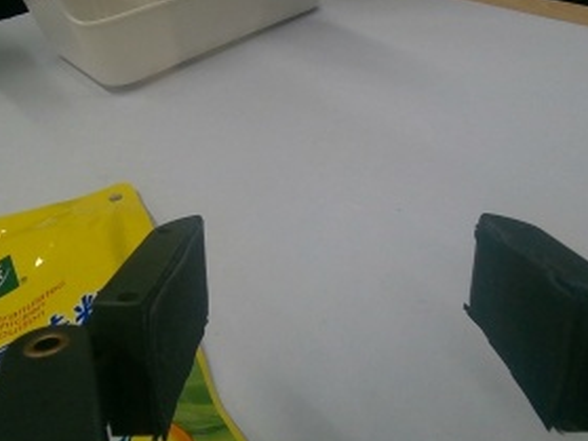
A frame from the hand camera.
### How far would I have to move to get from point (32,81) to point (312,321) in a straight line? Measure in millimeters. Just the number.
316

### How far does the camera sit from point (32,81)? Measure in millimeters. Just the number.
359

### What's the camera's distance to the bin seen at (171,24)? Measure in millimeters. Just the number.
321

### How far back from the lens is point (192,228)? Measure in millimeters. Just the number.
93

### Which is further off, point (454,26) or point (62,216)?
point (454,26)

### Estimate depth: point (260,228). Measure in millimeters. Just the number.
218

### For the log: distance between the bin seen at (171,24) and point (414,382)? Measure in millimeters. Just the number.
284

